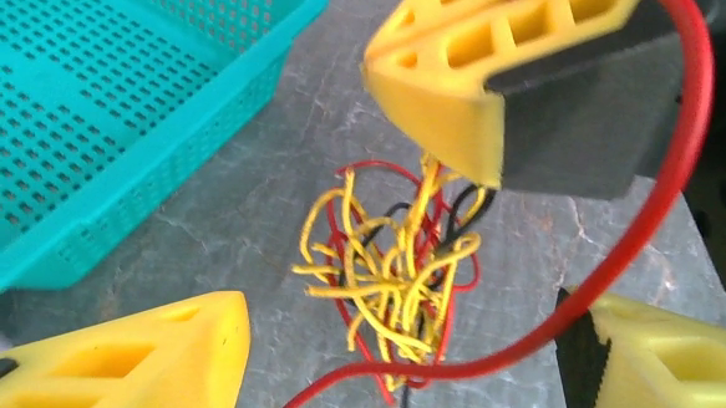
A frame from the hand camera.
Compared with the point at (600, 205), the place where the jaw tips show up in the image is lower.
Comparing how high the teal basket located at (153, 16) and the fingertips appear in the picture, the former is higher.
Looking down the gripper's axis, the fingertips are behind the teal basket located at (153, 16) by 13 inches.
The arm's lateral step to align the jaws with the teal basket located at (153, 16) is 8 inches left.
